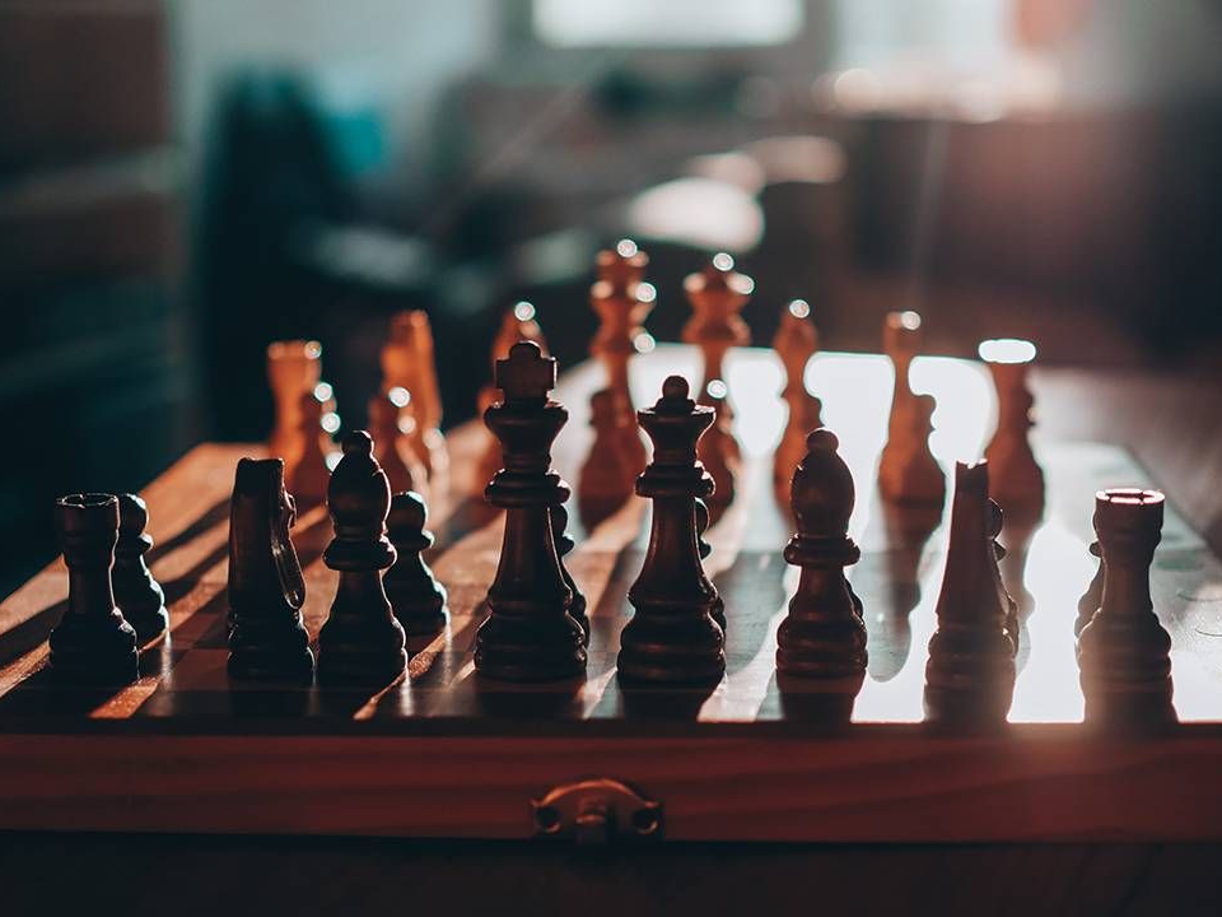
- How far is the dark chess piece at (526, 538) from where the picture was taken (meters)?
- 0.544 m.
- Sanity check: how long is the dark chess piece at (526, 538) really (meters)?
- 0.069 m.
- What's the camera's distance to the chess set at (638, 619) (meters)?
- 0.535 m.
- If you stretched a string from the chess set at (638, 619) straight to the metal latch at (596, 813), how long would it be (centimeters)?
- 4.6 cm.
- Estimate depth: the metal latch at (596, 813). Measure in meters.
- 0.506 m.
